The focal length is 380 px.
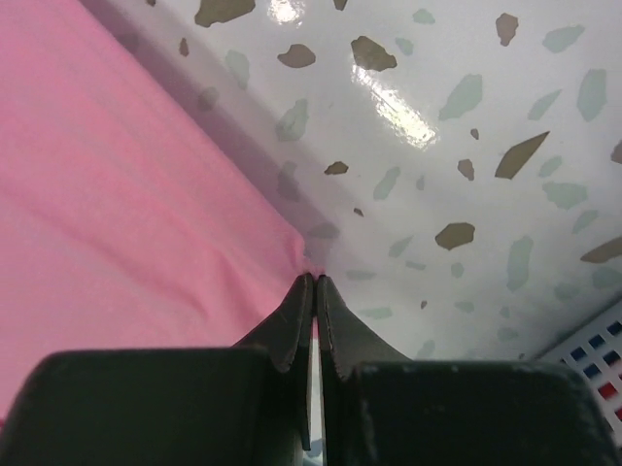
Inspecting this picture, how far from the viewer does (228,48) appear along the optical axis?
147mm

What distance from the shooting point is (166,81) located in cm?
15.2

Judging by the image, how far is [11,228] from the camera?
18.1 cm

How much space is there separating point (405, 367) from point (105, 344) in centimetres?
22.7

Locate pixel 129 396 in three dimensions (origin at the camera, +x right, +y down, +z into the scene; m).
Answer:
(-0.016, 0.013, 0.032)

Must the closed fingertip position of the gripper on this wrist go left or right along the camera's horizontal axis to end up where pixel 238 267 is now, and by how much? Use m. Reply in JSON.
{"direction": "left", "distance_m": 0.038}

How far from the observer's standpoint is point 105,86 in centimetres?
15.2

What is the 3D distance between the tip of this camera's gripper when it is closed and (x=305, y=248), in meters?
0.040

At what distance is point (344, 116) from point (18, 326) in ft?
0.686

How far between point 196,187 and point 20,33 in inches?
3.32

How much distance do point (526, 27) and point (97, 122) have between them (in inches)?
6.93

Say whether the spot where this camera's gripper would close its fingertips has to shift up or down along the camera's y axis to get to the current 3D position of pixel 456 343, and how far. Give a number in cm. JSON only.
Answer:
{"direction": "down", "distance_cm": 4.1}

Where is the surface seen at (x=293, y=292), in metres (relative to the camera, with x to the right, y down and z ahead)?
(-0.008, 0.017, 0.123)

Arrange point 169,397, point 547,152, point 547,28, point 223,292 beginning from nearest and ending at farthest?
point 169,397 → point 547,28 → point 547,152 → point 223,292

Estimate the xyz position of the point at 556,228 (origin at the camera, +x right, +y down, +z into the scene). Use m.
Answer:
(0.116, -0.005, 0.184)

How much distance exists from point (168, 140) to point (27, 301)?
124 millimetres

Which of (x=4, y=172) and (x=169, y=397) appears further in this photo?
(x=4, y=172)

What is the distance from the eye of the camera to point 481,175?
0.172m

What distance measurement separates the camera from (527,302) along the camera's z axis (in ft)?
0.668

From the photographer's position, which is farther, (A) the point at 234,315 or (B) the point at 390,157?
(A) the point at 234,315

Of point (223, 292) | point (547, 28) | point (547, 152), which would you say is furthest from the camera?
point (223, 292)

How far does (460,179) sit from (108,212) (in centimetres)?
16.3

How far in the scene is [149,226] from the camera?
0.591ft

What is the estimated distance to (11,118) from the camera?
158mm

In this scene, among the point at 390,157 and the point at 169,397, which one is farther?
the point at 390,157

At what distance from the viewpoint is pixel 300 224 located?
0.596ft

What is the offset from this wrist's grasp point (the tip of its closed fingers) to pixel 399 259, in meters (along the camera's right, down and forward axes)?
(0.042, -0.008, 0.042)
